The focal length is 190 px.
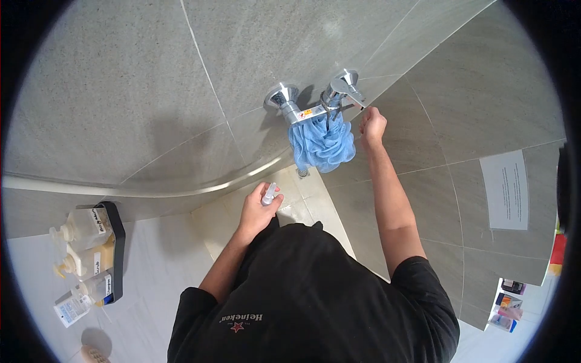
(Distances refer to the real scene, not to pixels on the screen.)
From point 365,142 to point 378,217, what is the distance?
0.21 metres

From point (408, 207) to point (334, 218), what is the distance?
3.701 ft

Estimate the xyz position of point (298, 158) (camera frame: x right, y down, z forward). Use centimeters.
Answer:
(2.2, -6.7, 39.1)

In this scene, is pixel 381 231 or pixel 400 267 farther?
pixel 381 231

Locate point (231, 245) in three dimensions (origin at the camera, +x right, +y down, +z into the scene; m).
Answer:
(-0.130, 0.127, 0.402)

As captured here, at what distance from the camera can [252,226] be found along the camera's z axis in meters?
0.41

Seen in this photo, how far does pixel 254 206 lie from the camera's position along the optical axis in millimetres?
416

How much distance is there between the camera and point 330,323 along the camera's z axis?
183 millimetres

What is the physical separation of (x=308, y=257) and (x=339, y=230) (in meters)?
1.20

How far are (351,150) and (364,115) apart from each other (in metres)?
0.18

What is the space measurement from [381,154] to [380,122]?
0.09 m

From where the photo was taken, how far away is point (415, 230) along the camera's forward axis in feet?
1.06

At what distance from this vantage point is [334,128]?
35.1cm

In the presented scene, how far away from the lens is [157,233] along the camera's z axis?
77.8cm

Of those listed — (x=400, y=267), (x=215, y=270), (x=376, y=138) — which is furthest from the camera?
(x=376, y=138)

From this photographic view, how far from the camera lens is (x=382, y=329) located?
16.1cm

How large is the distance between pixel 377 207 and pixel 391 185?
0.206 feet

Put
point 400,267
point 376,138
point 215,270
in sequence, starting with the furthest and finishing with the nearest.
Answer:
1. point 376,138
2. point 215,270
3. point 400,267

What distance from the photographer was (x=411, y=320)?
15.7cm

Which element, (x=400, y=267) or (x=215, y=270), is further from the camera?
(x=215, y=270)

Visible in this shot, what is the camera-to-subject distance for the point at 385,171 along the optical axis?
407mm

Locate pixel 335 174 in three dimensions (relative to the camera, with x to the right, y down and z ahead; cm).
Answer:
(36.0, -11.8, 138.4)

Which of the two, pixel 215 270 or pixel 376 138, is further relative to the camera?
pixel 376 138
